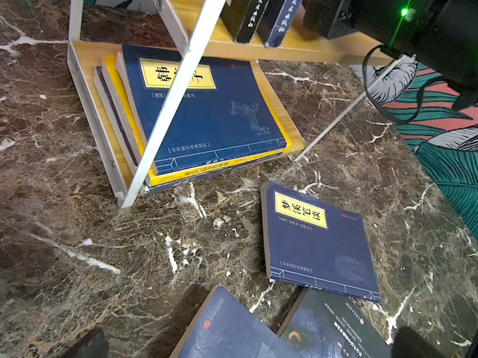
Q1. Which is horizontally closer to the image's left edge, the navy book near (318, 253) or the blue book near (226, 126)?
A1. The blue book

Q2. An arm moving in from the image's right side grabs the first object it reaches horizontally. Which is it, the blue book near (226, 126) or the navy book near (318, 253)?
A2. The navy book

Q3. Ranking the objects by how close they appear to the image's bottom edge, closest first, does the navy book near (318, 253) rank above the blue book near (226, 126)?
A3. Yes

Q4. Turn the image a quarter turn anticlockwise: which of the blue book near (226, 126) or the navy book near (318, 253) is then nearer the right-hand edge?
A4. The navy book

